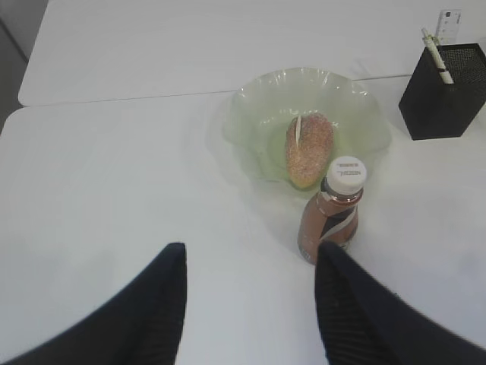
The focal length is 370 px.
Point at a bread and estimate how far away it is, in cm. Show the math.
Position in the image: (307, 148)
Opposite edges: (309, 113), (309, 188)
Size in pixels = 188 − 113 = 75 px
Physical size ≈ 10.1 cm
Depth = focal length × physical size / size in pixels = 370 × 10.1 / 75 = 49.8 cm
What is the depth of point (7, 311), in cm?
42.1
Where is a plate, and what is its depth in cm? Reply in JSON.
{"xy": [357, 122], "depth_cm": 52.9}
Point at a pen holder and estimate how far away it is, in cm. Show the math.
Position in the image: (444, 91)
Opposite edges: (442, 45), (442, 138)
Size in pixels = 138 − 45 = 93 px
Physical size ≈ 12.6 cm
Depth = focal length × physical size / size in pixels = 370 × 12.6 / 93 = 50.1 cm
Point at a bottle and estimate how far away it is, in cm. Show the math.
Position in the image: (333, 209)
Opposite edges: (309, 201), (357, 221)
Size in pixels = √((357 − 309)² + (221 − 201)²) = 52 px
Physical size ≈ 5.0 cm
Depth = focal length × physical size / size in pixels = 370 × 5.0 / 52 = 35.6 cm
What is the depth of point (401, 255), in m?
0.443
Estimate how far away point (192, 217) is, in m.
0.478
